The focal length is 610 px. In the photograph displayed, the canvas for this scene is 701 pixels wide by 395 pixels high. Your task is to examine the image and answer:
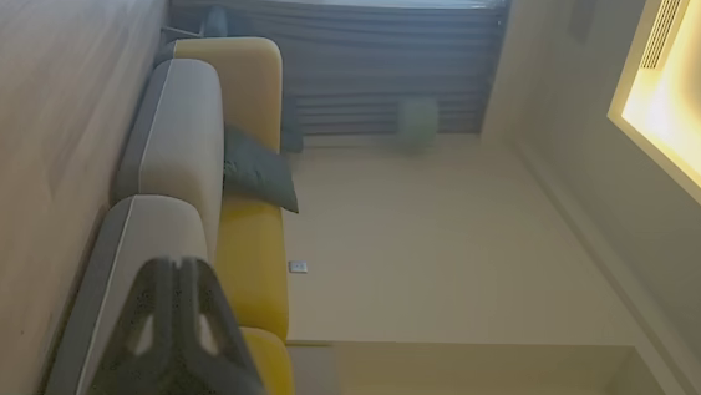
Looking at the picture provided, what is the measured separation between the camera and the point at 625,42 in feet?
13.018

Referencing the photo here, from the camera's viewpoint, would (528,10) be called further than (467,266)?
Yes

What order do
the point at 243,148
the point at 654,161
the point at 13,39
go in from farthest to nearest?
the point at 654,161 → the point at 243,148 → the point at 13,39

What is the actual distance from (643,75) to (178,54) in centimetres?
254.7

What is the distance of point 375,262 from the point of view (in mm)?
3334

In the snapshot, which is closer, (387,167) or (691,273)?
(691,273)

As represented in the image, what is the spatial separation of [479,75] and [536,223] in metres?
1.152

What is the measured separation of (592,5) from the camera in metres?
4.258

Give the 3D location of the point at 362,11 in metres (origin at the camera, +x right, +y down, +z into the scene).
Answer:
(0.060, -1.208, 4.096)

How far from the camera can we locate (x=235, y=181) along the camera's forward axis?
2901 millimetres

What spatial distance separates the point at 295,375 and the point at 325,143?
2095mm

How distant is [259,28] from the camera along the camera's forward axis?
394.7cm

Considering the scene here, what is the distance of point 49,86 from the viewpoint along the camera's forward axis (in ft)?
4.561

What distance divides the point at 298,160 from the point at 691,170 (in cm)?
208.8

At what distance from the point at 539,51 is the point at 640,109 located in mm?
936

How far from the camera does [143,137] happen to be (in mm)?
2212

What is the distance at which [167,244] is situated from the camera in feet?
5.608

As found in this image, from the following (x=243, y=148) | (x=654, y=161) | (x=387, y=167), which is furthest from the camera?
(x=387, y=167)

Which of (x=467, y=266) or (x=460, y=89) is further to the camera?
(x=460, y=89)

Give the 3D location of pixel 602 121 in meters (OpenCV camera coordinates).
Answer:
(1.454, -0.456, 4.112)

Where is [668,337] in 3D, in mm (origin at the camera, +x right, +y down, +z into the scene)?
(1491, 677, 3371)

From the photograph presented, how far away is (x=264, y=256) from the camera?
261.7 centimetres

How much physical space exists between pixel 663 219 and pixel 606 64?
1.047 m
